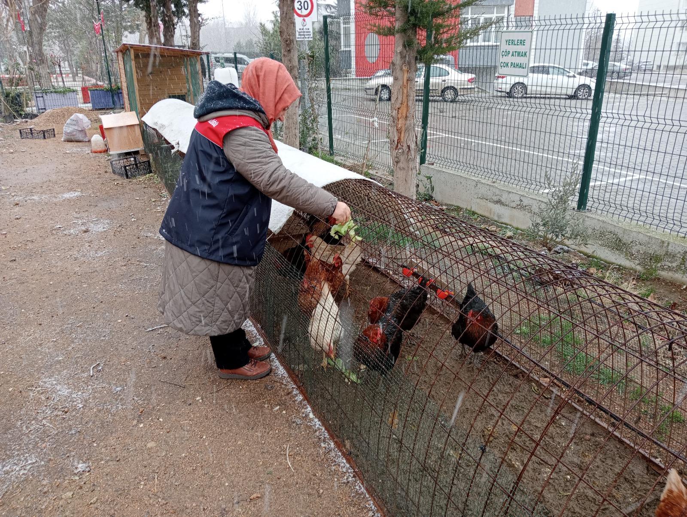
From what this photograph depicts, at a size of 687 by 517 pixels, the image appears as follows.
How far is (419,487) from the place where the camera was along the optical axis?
210 centimetres

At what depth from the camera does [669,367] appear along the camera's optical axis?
5.34 ft

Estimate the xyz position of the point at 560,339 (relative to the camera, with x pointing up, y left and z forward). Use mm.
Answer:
(-321, -858, 1836)

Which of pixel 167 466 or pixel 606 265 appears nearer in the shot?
pixel 167 466

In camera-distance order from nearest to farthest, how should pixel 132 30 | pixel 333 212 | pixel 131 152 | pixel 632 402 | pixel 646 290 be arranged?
pixel 333 212
pixel 632 402
pixel 646 290
pixel 131 152
pixel 132 30

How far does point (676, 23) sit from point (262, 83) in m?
3.70

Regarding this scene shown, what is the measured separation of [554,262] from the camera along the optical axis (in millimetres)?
2014

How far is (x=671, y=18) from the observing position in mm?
3920

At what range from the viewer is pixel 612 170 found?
27.6 feet

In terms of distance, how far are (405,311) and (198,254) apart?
4.03ft

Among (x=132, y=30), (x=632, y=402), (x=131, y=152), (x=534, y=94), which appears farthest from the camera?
(x=132, y=30)

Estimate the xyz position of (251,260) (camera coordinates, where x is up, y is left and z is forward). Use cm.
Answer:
(-1, 50, 254)

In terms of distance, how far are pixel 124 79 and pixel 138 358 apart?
907cm

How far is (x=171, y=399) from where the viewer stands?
294 cm

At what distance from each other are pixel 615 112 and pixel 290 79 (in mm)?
3631

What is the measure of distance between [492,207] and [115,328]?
4.31 meters

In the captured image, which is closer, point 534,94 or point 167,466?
point 167,466

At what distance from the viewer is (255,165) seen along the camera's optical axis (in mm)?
2223

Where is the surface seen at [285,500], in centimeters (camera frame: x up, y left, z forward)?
(-117, 28, 225)

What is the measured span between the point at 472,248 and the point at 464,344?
0.97 meters

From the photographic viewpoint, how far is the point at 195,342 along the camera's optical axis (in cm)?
353

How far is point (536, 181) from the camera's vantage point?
558 cm

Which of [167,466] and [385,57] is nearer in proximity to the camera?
[167,466]
